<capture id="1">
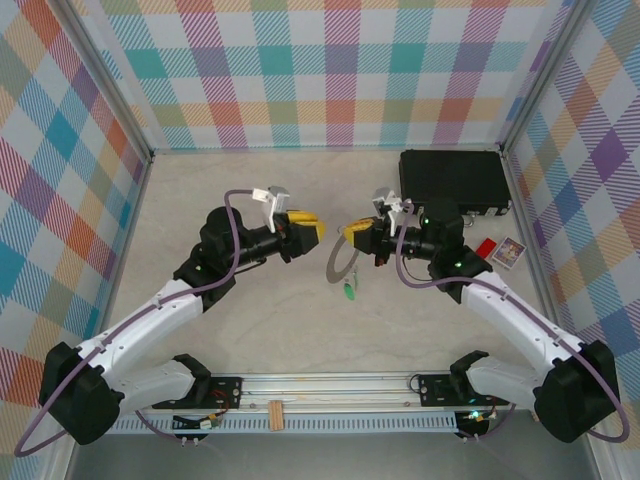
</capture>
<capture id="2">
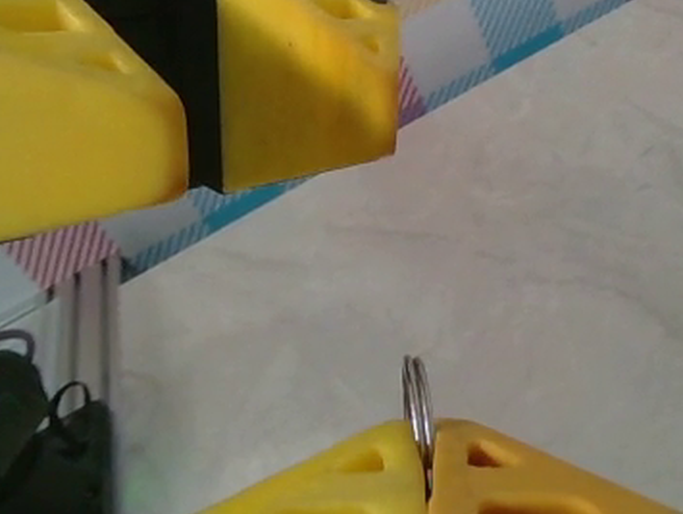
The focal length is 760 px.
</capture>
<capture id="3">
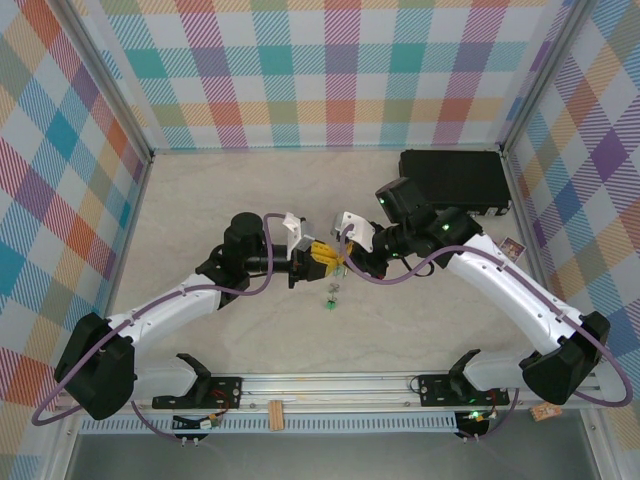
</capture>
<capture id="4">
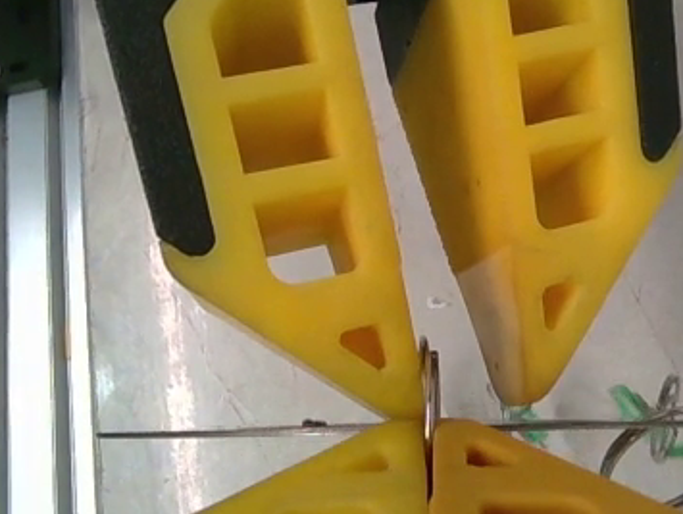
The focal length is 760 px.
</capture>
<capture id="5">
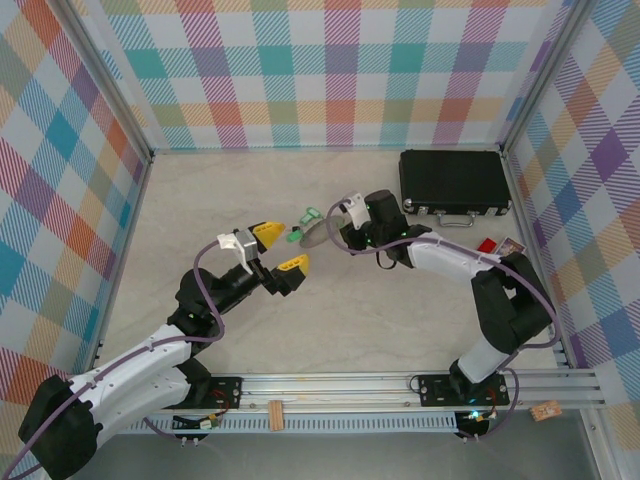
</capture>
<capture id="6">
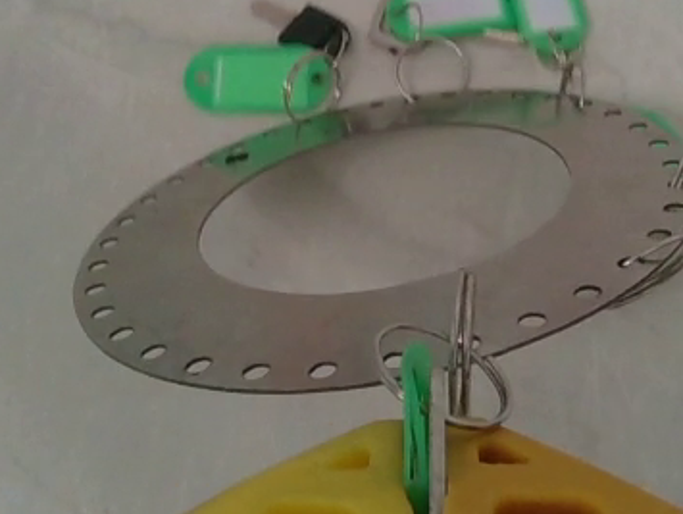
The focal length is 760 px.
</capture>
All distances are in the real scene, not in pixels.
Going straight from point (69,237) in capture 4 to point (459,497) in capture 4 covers 350 millimeters.
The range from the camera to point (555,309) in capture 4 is 97 millimeters.
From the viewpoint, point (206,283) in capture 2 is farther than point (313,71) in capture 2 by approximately 542 millimeters.
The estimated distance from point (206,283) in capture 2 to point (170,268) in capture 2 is 64 millimeters.
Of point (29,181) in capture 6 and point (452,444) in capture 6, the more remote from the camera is point (29,181) in capture 6.
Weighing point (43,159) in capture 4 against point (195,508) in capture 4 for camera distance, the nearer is point (195,508) in capture 4.
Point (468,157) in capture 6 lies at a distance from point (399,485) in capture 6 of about 161 millimeters.
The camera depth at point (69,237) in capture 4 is 390 millimeters.
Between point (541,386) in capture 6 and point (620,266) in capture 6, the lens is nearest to point (620,266) in capture 6.
